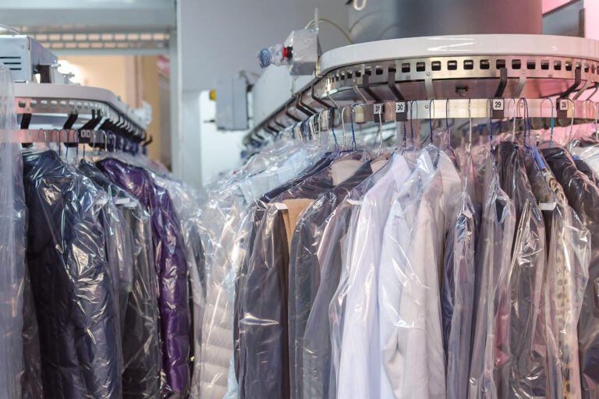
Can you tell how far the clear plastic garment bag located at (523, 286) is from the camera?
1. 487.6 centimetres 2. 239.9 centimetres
2
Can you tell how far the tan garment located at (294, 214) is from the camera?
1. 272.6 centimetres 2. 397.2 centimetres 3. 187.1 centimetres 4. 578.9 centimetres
1
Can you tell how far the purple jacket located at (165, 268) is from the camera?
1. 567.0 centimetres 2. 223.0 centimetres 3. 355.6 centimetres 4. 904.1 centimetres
3
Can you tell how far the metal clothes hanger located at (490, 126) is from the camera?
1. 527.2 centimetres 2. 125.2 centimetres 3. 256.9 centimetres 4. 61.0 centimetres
3
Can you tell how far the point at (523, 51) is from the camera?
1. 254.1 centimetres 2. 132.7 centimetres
1
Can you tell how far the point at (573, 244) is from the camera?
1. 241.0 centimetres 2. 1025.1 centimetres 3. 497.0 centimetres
1
